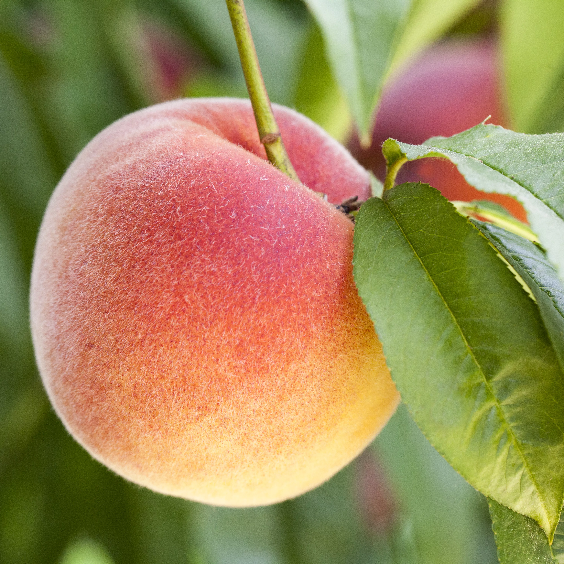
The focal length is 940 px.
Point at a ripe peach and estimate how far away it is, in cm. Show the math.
Position in the image: (209, 307)
Opposite edges: (152, 107), (265, 502)
Size in pixels = sqrt((265 - 152)^2 + (502 - 107)^2) = 411 px
Actual size: about 6.7 cm
Depth = focal length * actual size / size in pixels = 940 * 6.7 / 411 = 15.3 cm
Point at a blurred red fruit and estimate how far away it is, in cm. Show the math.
Position in the image: (440, 112)
Opposite edges: (412, 180), (472, 39)
Size in pixels = sqrt((472 - 412)^2 + (180 - 39)^2) = 153 px
Actual size: about 4.8 cm
Depth = focal length * actual size / size in pixels = 940 * 4.8 / 153 = 29.5 cm
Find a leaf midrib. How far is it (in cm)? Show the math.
Position in the image: (476, 365)
Opposite edges: (384, 200), (546, 518)
Size in pixels = sqrt((546 - 384)^2 + (518 - 200)^2) = 357 px
Actual size: about 5.5 cm
Depth = focal length * actual size / size in pixels = 940 * 5.5 / 357 = 14.5 cm
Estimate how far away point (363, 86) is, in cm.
19.6
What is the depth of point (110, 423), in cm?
15.5
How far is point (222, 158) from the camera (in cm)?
15.7
